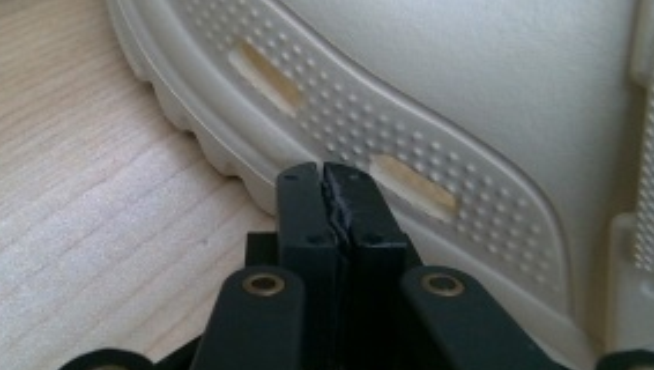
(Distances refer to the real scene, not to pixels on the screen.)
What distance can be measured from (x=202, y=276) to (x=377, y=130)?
2.15 inches

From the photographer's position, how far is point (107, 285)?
10.8cm

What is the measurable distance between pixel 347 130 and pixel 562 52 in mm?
38

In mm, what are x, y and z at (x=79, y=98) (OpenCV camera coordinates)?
(-62, -22, 119)

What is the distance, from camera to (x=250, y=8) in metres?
0.10

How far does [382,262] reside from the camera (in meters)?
0.08

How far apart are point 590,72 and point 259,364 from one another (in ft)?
0.21

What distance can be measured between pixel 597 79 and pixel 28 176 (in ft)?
0.37

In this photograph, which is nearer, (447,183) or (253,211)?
(447,183)

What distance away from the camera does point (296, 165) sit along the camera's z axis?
0.11 metres

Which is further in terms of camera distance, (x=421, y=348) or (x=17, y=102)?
(x=17, y=102)

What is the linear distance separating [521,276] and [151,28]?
0.09 metres

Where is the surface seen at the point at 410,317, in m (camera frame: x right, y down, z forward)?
(0.011, 0.018, 0.068)

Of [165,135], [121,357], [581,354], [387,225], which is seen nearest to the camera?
[121,357]

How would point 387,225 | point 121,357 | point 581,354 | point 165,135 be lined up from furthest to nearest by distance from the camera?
1. point 165,135
2. point 581,354
3. point 387,225
4. point 121,357

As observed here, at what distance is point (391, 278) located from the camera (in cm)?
7.7

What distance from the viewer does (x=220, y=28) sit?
101 millimetres

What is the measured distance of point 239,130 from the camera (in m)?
0.11

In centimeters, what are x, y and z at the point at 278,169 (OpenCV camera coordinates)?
(-1.1, -0.3, 11.1)

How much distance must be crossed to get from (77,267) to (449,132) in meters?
0.08

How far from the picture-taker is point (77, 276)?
0.11m

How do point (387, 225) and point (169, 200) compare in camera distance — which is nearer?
point (387, 225)

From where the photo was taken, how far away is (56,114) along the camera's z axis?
11.6cm
